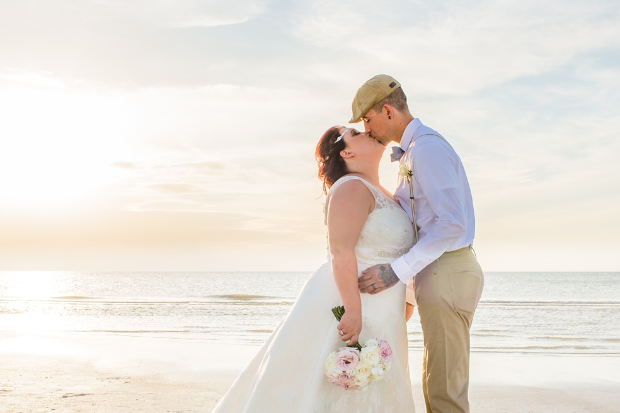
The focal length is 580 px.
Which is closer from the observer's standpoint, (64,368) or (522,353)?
(64,368)

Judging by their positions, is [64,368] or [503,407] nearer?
[503,407]

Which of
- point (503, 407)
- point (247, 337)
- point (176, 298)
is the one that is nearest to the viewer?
point (503, 407)

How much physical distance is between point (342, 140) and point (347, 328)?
3.40 feet

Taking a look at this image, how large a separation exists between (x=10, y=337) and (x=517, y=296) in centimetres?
2943

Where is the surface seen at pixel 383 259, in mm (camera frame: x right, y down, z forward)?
(397, 286, 3120)

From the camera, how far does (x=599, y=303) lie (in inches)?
1076

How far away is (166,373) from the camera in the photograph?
8.14 m

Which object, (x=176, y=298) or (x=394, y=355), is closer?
(x=394, y=355)

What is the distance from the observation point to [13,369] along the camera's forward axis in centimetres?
804

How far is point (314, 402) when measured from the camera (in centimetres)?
300

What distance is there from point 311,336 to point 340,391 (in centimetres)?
33

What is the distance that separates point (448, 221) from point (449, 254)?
0.21 m

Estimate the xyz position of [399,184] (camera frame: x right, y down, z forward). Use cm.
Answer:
(51, -12, 333)

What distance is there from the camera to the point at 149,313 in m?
21.6

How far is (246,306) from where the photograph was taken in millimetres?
24230

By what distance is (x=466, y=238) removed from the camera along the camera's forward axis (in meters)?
3.01

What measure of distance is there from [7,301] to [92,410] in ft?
90.8

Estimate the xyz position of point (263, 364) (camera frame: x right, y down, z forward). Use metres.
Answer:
(-0.26, 0.87, 3.16)

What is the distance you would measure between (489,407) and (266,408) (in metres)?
3.85

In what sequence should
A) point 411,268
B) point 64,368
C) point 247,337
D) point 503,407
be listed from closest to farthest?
point 411,268 < point 503,407 < point 64,368 < point 247,337

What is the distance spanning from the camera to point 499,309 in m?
22.3

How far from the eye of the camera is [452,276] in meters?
3.00
